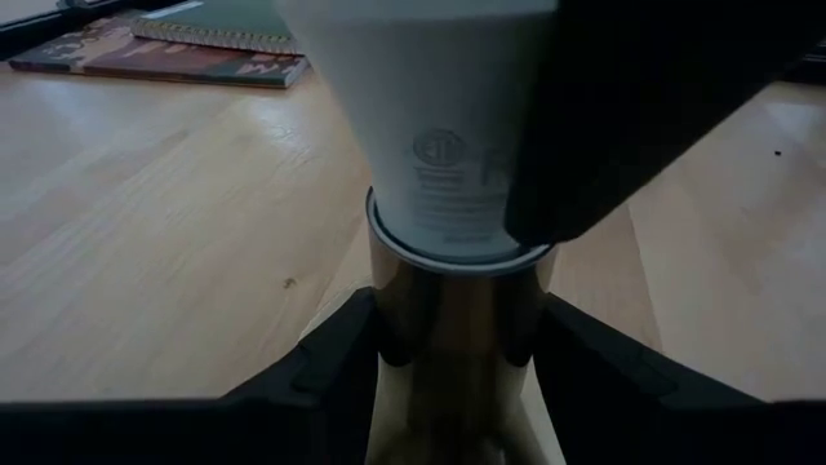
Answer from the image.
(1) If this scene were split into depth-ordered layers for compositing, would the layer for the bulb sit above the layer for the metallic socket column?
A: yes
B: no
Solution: A
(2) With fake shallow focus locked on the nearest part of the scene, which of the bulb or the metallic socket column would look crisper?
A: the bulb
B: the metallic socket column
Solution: A
